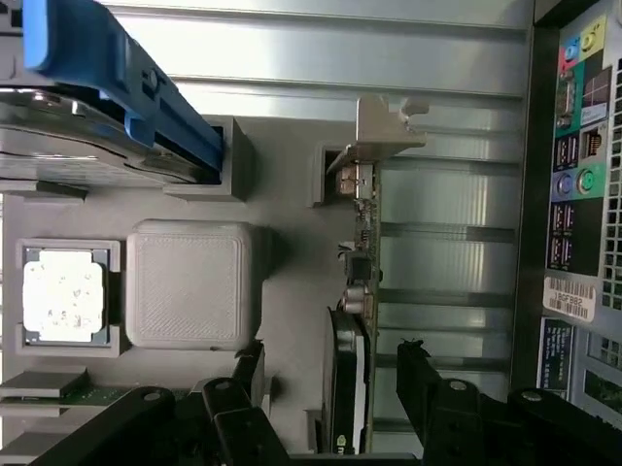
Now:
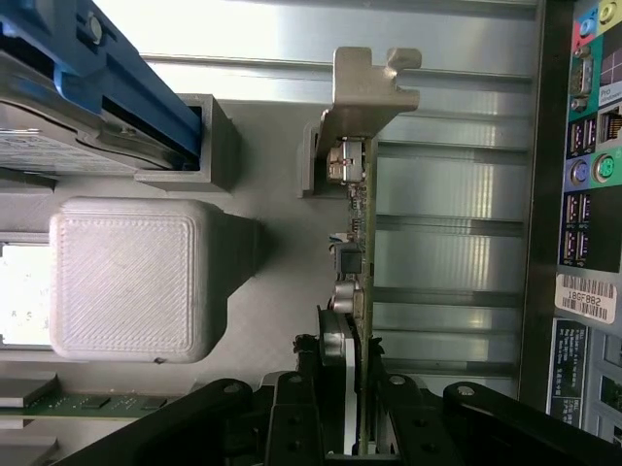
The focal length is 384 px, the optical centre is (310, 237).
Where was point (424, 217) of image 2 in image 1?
[424, 225]
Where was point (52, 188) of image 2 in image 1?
[83, 198]
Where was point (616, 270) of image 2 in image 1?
[595, 274]
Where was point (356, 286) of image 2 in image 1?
[365, 290]
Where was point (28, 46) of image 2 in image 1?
[114, 104]
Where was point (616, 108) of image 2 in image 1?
[596, 128]
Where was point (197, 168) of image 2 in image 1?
[219, 182]
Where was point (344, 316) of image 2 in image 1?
[353, 315]
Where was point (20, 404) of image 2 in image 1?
[57, 395]
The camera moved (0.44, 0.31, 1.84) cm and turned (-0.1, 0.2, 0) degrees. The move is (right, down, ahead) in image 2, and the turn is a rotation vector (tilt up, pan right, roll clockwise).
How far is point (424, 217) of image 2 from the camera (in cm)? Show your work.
In image 1: (424, 225)
Lens distortion: small
With the camera's turn undone = (424, 225) rotated by (0.1, -0.2, 0) degrees = (423, 224)
Disparity in y = 224 − 217 = 7 px, too small to triangulate
Depth ≈ 20.9 cm
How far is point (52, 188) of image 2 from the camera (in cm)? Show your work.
In image 1: (83, 198)
Lens distortion: small
With the camera's turn undone = (83, 198) rotated by (0.1, -0.2, 0) degrees = (81, 197)
Disparity in x = 81 − 52 = 29 px
Pixels from centre = 81 − 310 = -229 px
Depth = (focal length × move right − pixels from centre × move ahead) ÷ disparity = (384 × 0.44 − (-229) × 1.84) ÷ 29 = (168.96 − (-421.36)) ÷ 29 = 590.32 ÷ 29 = 20.4 cm
